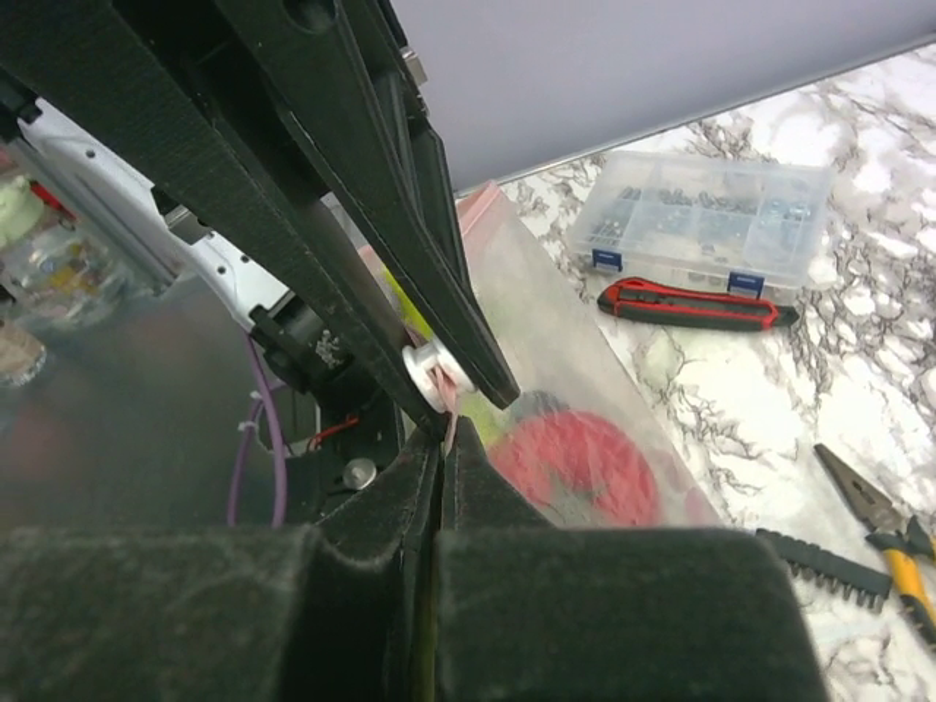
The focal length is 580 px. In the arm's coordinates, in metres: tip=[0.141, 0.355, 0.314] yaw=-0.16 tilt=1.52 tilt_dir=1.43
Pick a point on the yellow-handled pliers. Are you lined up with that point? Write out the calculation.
Yellow-handled pliers: at (898, 537)
Spot straight below the gripper: (448, 430)
Error right in the picture: about 0.217 m
Error up in the picture: about 0.049 m (measured in the arm's xy plane; from this camera angle, the point appears below the landing spot)
Picture right, in the arm's axes = (cos(yaw), sin(yaw)) = (cos(-0.16), sin(-0.16)) = (0.987, -0.159)
Picture up, in the arm's axes = (-sin(yaw), cos(yaw)) = (0.159, 0.987)
Move = error right * picture right + error up * picture up = 0.217 * (0.987, -0.159) + 0.049 * (0.159, 0.987) = (0.222, 0.014) m
Target = tip + move = (0.141, 0.355) + (0.222, 0.014) = (0.363, 0.369) m
Length of the move = sqrt(0.222^2 + 0.014^2) = 0.222 m
Lined up (within 0.02 m)? 0.222 >= 0.02, so no
